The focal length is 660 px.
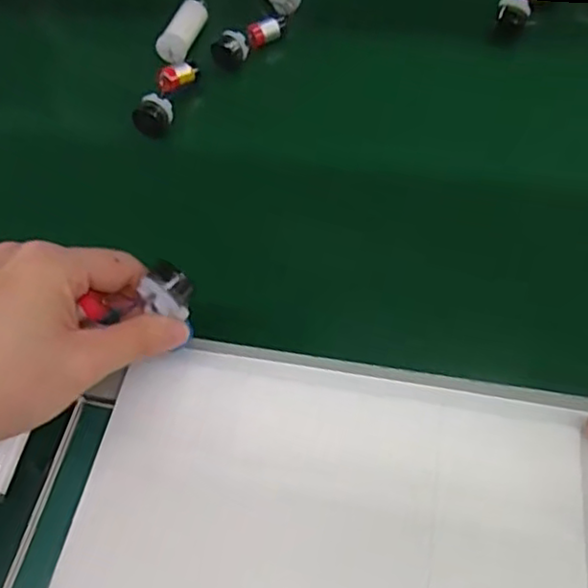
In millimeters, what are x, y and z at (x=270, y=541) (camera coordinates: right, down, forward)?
(-10, 106, 284)

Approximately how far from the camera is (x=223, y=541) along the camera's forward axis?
0.28m

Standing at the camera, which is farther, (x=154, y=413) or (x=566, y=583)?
(x=154, y=413)

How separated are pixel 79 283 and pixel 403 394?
15.2 cm

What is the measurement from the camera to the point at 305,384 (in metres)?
0.31

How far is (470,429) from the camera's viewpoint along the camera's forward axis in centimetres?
29.5

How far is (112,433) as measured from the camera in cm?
30.3

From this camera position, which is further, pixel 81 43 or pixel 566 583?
pixel 81 43

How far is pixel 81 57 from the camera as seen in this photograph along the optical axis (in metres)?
0.81

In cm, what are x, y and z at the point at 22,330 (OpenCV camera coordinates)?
(-10.4, 1.4, 25.2)

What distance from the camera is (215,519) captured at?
0.949ft

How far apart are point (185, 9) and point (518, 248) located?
0.33 meters

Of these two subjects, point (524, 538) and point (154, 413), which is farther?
point (154, 413)

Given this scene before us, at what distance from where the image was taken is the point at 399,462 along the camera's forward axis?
0.958 feet

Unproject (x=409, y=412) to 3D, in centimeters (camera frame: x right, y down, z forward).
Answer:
(5.2, 5.4, 30.2)

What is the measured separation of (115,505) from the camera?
11.31 inches

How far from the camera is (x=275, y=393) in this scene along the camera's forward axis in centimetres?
31.0

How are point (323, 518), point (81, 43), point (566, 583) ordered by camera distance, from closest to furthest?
point (566, 583), point (323, 518), point (81, 43)

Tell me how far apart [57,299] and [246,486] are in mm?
116

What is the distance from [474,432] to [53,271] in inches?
7.54

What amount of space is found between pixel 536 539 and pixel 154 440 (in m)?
0.17

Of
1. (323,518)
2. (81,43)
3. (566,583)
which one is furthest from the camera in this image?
(81,43)

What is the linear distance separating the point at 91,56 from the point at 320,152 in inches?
15.46
